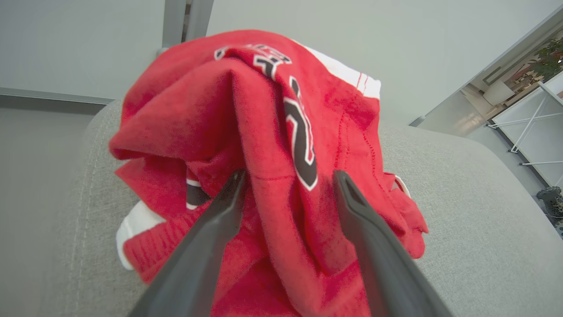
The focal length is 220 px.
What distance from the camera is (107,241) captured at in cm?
15.0

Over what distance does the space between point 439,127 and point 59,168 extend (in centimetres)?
243.0

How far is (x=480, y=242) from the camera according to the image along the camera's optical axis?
30.9 cm

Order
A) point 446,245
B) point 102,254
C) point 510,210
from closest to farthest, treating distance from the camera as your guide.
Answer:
point 102,254 → point 446,245 → point 510,210

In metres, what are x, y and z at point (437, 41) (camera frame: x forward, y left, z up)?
(0.630, -0.469, 0.348)

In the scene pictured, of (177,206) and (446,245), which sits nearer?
(177,206)

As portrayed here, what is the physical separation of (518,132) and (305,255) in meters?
4.07

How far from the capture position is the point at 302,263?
0.324 ft

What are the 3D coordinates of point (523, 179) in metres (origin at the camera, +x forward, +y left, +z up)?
(2.245, -2.659, -0.244)

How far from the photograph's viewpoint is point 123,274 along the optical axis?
140 millimetres

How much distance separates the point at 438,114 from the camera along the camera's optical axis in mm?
2110

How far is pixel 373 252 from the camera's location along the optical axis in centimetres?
6.7

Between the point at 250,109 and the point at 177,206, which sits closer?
the point at 250,109

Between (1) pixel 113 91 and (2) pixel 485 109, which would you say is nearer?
(1) pixel 113 91

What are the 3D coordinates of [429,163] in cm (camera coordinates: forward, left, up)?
(39.5, -27.5, -1.0)

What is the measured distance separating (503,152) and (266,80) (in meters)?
3.55

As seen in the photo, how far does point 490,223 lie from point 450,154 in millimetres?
169

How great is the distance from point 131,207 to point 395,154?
358 millimetres

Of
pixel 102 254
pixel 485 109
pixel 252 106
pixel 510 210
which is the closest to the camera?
pixel 252 106

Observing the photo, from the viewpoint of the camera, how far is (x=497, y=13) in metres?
0.59

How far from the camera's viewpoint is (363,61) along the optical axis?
0.62 meters

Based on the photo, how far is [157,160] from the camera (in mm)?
129

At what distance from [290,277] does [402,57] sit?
752mm
